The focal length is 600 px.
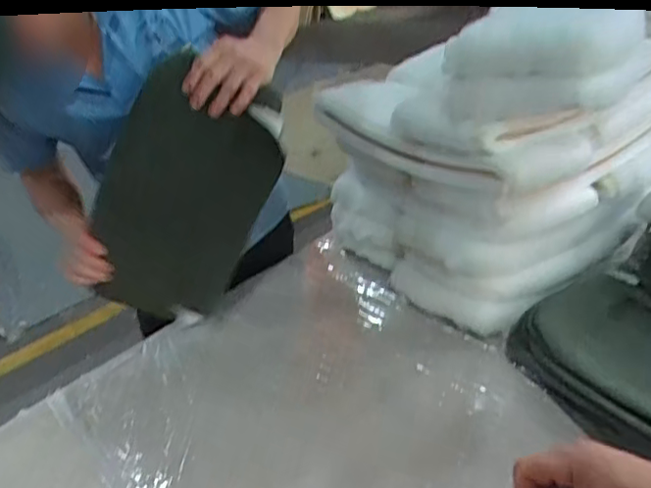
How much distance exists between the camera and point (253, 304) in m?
1.118

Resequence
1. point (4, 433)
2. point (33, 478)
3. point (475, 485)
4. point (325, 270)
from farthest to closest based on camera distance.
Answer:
point (325, 270) → point (4, 433) → point (33, 478) → point (475, 485)

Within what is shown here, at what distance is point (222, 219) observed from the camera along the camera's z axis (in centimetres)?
98.2

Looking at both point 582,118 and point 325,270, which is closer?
point 582,118

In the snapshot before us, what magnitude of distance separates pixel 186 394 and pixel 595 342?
23.91 inches

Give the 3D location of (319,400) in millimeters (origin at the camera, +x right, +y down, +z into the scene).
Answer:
(-10, 234, 905)

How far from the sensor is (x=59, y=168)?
1.116 metres

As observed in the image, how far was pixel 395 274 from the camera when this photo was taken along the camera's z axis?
1.078 metres

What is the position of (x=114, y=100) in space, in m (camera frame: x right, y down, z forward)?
(-0.344, -0.234, 0.983)

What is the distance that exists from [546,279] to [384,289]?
278mm

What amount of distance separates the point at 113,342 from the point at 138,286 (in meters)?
1.128

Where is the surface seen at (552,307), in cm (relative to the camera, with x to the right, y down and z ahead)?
(34.1, 9.5, 90.8)

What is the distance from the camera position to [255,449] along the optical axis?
833 mm

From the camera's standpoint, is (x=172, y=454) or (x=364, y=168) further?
(x=364, y=168)

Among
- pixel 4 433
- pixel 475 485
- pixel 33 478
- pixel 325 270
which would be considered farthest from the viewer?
pixel 325 270

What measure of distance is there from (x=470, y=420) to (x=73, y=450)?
0.569 meters

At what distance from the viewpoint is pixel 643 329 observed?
841 millimetres

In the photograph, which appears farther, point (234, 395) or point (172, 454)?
point (234, 395)

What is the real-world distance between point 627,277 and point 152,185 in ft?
2.459

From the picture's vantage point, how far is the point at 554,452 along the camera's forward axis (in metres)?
0.455

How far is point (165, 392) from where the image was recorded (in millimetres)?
954

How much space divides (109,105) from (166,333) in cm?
41.2

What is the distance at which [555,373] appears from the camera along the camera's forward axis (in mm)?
821
